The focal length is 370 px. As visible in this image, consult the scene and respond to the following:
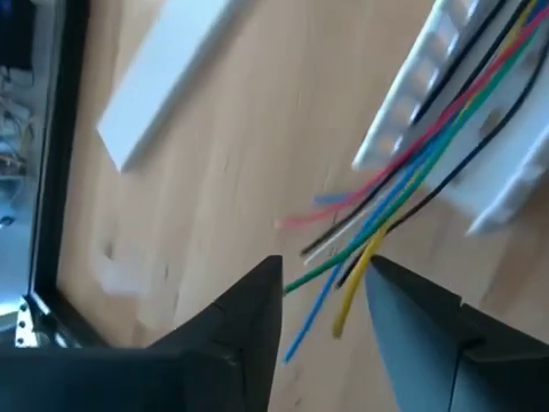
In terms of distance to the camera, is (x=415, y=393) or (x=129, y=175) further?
(x=129, y=175)

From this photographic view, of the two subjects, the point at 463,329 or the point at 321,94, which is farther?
the point at 321,94

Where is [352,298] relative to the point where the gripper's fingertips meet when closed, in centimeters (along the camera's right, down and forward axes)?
(2.5, 2.6, 7.7)

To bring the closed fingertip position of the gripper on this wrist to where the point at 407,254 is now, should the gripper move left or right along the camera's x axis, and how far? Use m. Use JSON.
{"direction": "right", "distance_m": 0.047}

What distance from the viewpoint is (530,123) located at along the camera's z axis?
0.137 meters

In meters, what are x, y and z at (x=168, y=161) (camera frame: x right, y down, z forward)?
(-0.076, -0.032, 0.271)

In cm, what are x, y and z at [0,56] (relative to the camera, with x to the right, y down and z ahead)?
(-184.4, -100.6, 255.2)

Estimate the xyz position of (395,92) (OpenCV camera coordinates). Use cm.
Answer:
(5.5, -5.2, 16.6)

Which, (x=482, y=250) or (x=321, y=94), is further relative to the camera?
(x=321, y=94)

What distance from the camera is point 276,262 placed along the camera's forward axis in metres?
0.100

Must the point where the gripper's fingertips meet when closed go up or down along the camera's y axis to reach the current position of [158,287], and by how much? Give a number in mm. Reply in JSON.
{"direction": "down", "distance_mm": 42}

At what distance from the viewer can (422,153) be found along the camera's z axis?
162mm

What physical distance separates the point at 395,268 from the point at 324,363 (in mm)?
125

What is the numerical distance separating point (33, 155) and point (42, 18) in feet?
3.023

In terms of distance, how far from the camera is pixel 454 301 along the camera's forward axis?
73mm

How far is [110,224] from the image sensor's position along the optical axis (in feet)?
1.059

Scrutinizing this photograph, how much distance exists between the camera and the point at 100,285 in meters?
0.336

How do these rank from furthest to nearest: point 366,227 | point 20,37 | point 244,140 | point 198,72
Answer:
point 20,37, point 198,72, point 244,140, point 366,227

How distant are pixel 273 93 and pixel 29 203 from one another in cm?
308.2

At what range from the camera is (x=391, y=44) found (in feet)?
0.554

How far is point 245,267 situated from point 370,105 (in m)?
0.119

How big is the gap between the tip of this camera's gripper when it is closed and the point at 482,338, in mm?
54

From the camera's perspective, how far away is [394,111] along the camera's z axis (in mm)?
169

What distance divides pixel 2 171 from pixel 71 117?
3053mm

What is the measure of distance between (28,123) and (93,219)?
2.938 metres

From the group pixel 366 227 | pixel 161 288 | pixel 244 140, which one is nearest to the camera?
pixel 366 227

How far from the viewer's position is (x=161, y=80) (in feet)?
0.856
